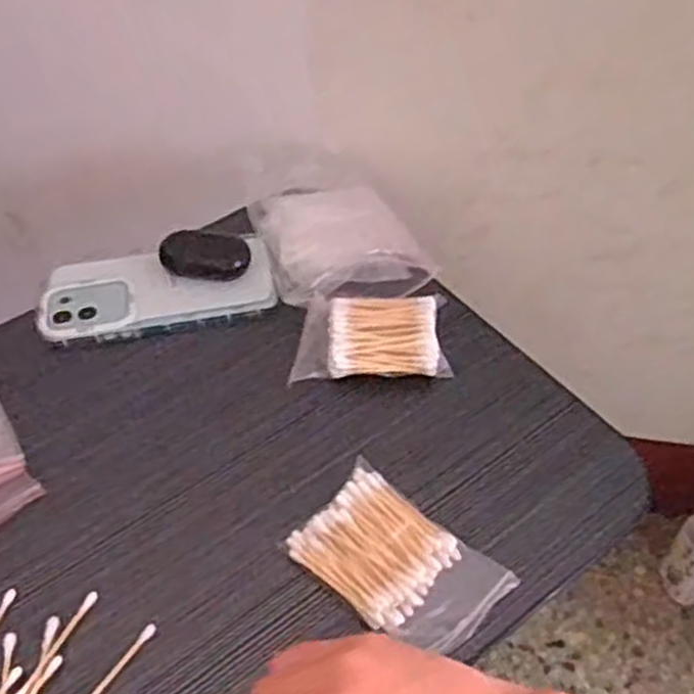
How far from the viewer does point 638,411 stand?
2.908 feet

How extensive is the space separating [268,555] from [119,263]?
25.7cm

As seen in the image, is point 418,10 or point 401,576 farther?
point 418,10

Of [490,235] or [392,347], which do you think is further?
[490,235]

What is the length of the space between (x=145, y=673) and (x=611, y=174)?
0.506m

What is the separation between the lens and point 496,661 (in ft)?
3.009

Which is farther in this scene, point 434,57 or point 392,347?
point 434,57

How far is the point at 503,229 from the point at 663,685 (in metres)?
0.559

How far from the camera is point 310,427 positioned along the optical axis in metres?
0.524

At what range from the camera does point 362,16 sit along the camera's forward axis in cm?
60.0

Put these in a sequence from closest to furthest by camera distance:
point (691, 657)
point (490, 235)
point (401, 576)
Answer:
1. point (401, 576)
2. point (490, 235)
3. point (691, 657)

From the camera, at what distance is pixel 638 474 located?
49.5cm

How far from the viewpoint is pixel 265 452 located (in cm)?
51.7

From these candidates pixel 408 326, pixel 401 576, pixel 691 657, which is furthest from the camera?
pixel 691 657

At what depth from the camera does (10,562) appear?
471mm

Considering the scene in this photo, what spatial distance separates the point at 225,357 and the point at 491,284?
1.062ft

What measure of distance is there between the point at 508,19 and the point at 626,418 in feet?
1.585

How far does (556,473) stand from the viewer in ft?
1.645

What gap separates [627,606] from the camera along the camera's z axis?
95.7cm

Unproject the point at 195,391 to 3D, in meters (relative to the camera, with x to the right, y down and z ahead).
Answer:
(-0.101, 0.030, 0.546)

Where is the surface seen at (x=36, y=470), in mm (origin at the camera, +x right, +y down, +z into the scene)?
(-193, 77, 509)

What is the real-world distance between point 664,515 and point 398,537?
0.651 metres

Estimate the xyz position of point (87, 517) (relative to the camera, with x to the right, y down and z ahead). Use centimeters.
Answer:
(-15.6, 10.3, 48.9)
